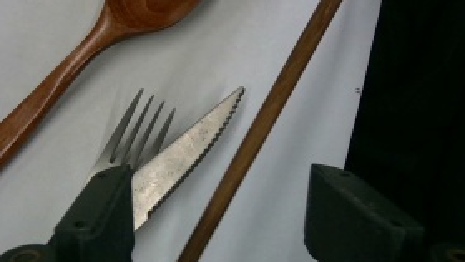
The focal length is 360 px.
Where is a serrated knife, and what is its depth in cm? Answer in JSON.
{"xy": [188, 153], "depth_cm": 15.7}
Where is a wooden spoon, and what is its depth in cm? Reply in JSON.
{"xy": [63, 83], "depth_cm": 16.8}
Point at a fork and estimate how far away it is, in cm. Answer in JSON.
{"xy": [112, 148], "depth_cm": 16.9}
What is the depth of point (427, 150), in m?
0.224
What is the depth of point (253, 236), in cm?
17.1
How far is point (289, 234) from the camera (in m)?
0.172
